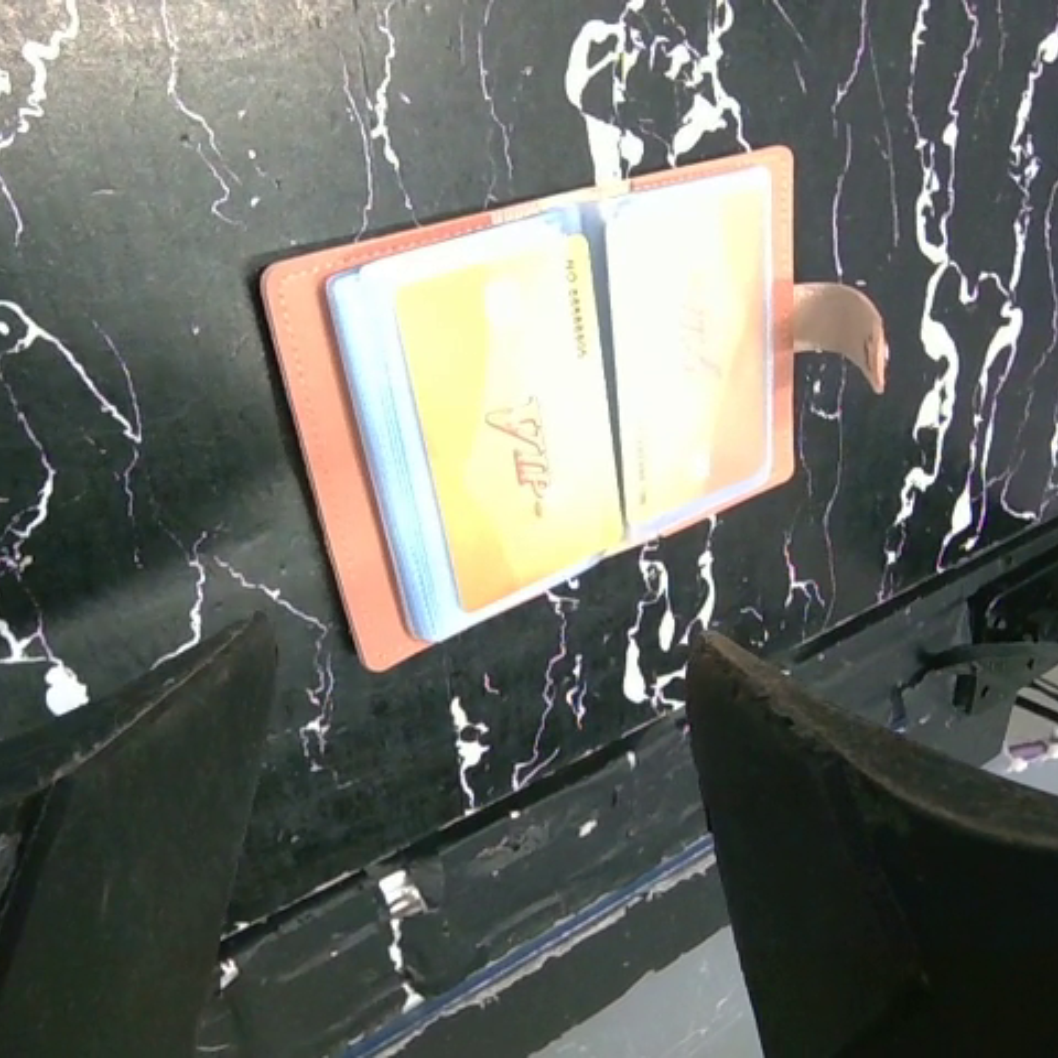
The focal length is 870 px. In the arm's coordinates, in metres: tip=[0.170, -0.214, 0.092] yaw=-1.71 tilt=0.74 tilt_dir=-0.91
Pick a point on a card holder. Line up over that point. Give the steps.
Card holder: pixel (382, 397)
Going straight down, the gripper lands at: (321, 523)
Offset right in the image ≈ 0.014 m
Offset up in the image ≈ 0.030 m
Image right, in the arm's axes = (cos(yaw), sin(yaw)) = (cos(-1.71), sin(-1.71)) = (-0.139, -0.990)
Image up, in the arm's axes = (-sin(yaw), cos(yaw)) = (0.990, -0.139)
Move = offset right · image right + offset up · image up = 0.014 · (-0.139, -0.990) + 0.030 · (0.990, -0.139) = (0.028, -0.018) m
New position = tip + move = (0.170, -0.214) + (0.028, -0.018) = (0.198, -0.232) m
Length of the move = √(0.028² + (-0.018)²) = 0.033 m
Lined up to begin with (within 0.02 m)? 0.033 ≥ 0.02, so no
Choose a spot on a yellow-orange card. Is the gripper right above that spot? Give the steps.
Yellow-orange card: pixel (499, 336)
Going straight down, the gripper lands at: (321, 523)
Offset right in the image ≈ 0.044 m
Offset up in the image ≈ 0.041 m
Image right, in the arm's axes = (cos(yaw), sin(yaw)) = (cos(-1.71), sin(-1.71)) = (-0.139, -0.990)
Image up, in the arm's axes = (-sin(yaw), cos(yaw)) = (0.990, -0.139)
Move = offset right · image right + offset up · image up = 0.044 · (-0.139, -0.990) + 0.041 · (0.990, -0.139) = (0.034, -0.049) m
New position = tip + move = (0.170, -0.214) + (0.034, -0.049) = (0.204, -0.263) m
Length of the move = √(0.034² + (-0.049)²) = 0.060 m
Lined up (within 0.02 m)? 0.060 ≥ 0.02, so no
